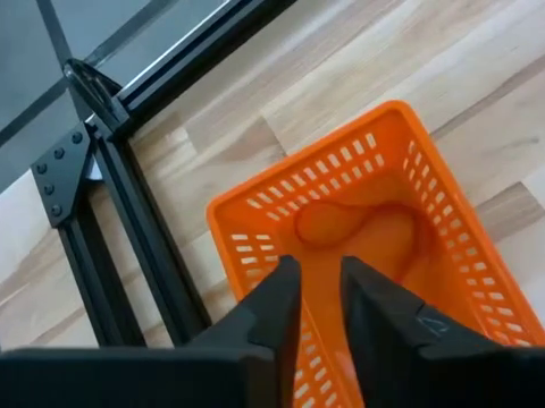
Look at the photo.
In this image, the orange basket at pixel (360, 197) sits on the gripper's right.
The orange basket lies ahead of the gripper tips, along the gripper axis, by 0.112m.
